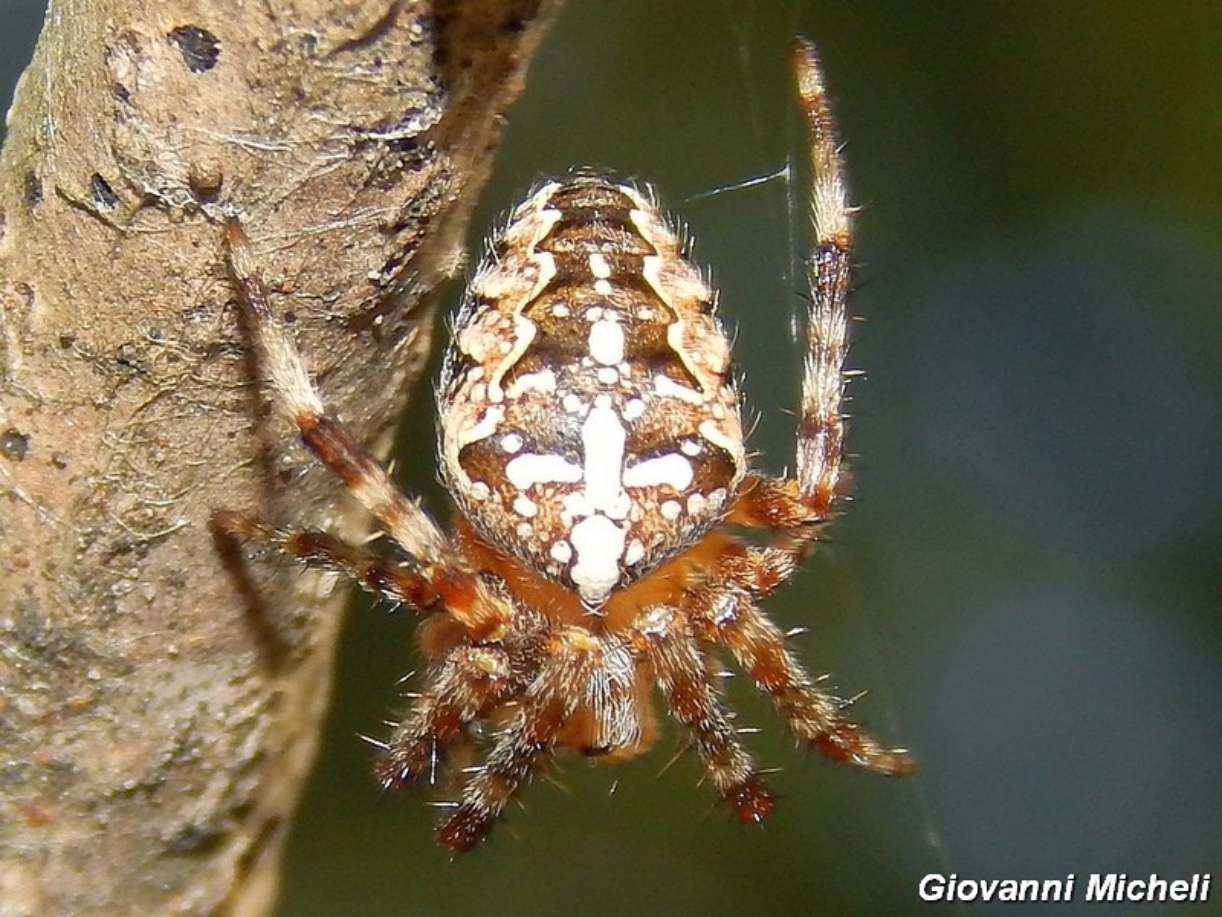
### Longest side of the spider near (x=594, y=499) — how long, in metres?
approximately 0.016 meters

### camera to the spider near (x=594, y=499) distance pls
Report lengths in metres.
approximately 0.032 meters

